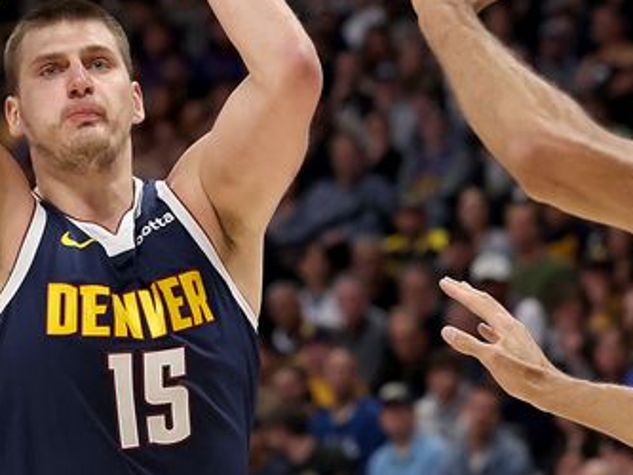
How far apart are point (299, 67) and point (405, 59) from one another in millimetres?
10426

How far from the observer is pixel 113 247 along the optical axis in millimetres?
4636

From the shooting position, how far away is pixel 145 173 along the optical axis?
15602 millimetres

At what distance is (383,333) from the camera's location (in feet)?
41.6

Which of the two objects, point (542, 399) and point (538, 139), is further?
point (542, 399)

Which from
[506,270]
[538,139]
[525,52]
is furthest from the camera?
[525,52]

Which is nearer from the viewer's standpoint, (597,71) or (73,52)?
(73,52)

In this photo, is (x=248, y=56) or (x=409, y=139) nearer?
(x=248, y=56)

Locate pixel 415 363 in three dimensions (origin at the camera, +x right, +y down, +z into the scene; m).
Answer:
(0.55, 0.71, 12.24)

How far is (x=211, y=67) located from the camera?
1700 cm

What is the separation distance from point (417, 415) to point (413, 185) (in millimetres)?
3075

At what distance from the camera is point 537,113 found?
4.01 metres

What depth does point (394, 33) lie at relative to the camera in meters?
15.8

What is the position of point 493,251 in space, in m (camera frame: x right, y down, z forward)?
(1.03, 0.08, 12.74)

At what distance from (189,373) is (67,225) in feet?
1.41

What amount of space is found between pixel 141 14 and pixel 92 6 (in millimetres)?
13163

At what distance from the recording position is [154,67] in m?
17.3

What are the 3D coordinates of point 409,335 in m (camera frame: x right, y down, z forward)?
(0.52, 0.55, 12.24)

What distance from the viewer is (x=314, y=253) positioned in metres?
13.5

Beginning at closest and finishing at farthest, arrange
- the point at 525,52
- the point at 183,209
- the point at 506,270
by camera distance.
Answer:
the point at 183,209, the point at 506,270, the point at 525,52

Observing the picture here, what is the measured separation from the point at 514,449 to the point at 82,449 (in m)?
6.79

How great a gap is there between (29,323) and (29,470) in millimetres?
300

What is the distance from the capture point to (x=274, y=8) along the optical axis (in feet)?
15.4
